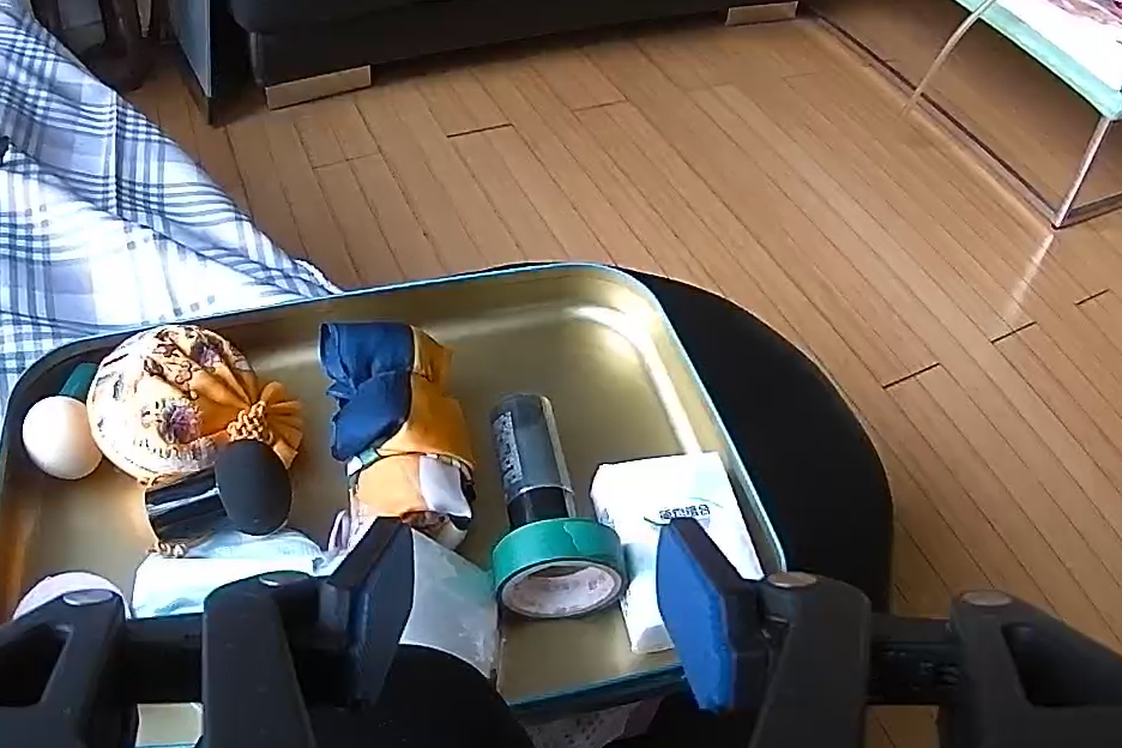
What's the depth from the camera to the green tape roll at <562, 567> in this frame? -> Approximately 316 millimeters.
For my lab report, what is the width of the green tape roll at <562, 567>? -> Approximately 47 millimeters.
